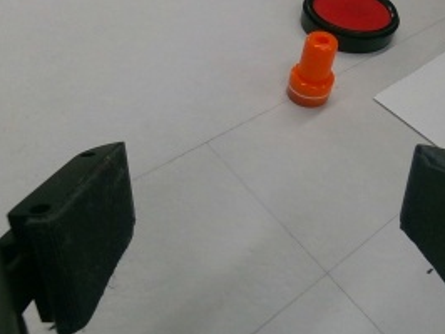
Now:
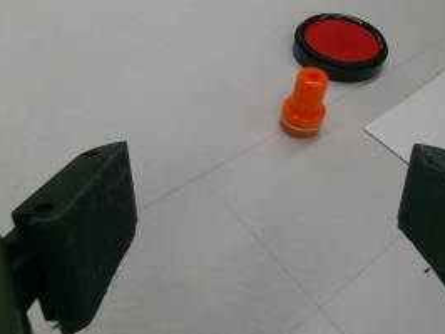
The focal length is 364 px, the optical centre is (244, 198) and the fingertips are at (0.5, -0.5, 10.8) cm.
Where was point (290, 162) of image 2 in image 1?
[297, 130]
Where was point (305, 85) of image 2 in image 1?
[314, 48]
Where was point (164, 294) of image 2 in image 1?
[168, 257]
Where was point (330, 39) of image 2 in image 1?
[339, 8]
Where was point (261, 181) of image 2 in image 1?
[268, 148]
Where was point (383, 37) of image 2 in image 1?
[394, 6]
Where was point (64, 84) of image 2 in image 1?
[67, 52]
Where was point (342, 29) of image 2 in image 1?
out of view
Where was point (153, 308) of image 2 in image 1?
[156, 270]
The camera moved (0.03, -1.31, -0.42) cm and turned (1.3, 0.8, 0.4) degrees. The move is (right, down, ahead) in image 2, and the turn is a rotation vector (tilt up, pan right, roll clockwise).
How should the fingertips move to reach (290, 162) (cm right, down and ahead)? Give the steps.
Same point in image 1: (297, 130)
Lens distortion: small
Corrected for the turn = (297, 130) rotated by (-1.3, -0.8, -0.4) degrees = (291, 138)
Shift in y = 138 - 162 = -24 px
Pixels from centre = 138 - 198 = -60 px
Depth = (focal length · move down - pixels from centre · move ahead) / shift = (364 · (-1.31) - (-60) · (-0.42)) / (-24) = (-476.84 - 25.2) / (-24) = -502.04 / (-24) = 20.9 cm
Right of the camera = (x - centre x) · depth / focal length = (290 - 244) · 20.9 / 364 = 2.6 cm
Down from the camera = (y - centre y) · depth / focal length = (162 - 198) · 20.9 / 364 = -2.1 cm
From the fingertips = (right, down, depth) - fingertips = (2.6, -2.1, 20.9) - (0.5, -0.5, 10.8) = (2.1, -1.6, 10.1) cm
If I closed now, would that point be between the fingertips? no
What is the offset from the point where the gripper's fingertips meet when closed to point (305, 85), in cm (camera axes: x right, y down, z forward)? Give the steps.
Same point in image 1: (314, 48)
Lens distortion: small
Corrected for the turn = (314, 48) rotated by (-1.3, -0.8, -0.4) degrees = (307, 57)
Shift in y = 57 - 85 = -28 px
Pixels from centre = 57 - 198 = -141 px
Depth = (focal length · move down - pixels from centre · move ahead) / shift = (364 · (-1.31) - (-141) · (-0.42)) / (-28) = (-476.84 - 59.22) / (-28) = -536.06 / (-28) = 19.1 cm
Right of the camera = (x - centre x) · depth / focal length = (305 - 244) · 19.1 / 364 = 3.2 cm
Down from the camera = (y - centre y) · depth / focal length = (85 - 198) · 19.1 / 364 = -5.9 cm
From the fingertips = (right, down, depth) - fingertips = (3.2, -5.9, 19.1) - (0.5, -0.5, 10.8) = (2.7, -5.4, 8.3) cm
If I closed now, would that point be between the fingertips? no
